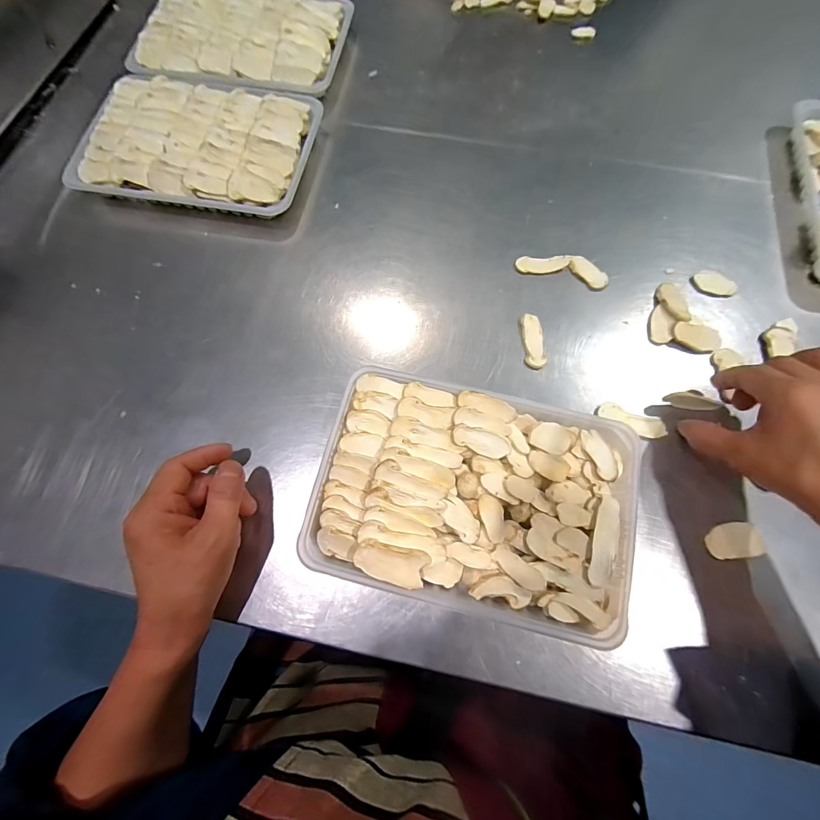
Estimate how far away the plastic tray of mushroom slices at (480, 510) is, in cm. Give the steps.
Endpoints: (320, 464), (634, 546)
Real size ≈ 24.7 cm
Size in pixels = √((634 - 320)² + (546 - 464)²) = 325 px
Focal length ≈ 380 px
Depth = focal length · real size / size in pixels = 380 · 24.7 / 325 = 28.9 cm
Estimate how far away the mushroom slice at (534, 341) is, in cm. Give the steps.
Endpoints: (529, 313), (536, 370)
Real size ≈ 5.1 cm
Size in pixels = √((536 - 529)² + (370 - 313)²) = 57 px
Depth = focal length · real size / size in pixels = 380 · 5.1 / 57 = 34.0 cm
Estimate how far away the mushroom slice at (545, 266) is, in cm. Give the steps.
Endpoints: (514, 266), (569, 264)
Real size ≈ 5.2 cm
Size in pixels = √((569 - 514)² + (266 - 264)²) = 55 px
Depth = focal length · real size / size in pixels = 380 · 5.2 / 55 = 35.9 cm
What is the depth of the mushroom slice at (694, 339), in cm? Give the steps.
Endpoints: (672, 334), (721, 341)
Real size ≈ 4.5 cm
Size in pixels = √((721 - 672)² + (341 - 334)²) = 49 px
Depth = focal length · real size / size in pixels = 380 · 4.5 / 49 = 34.9 cm
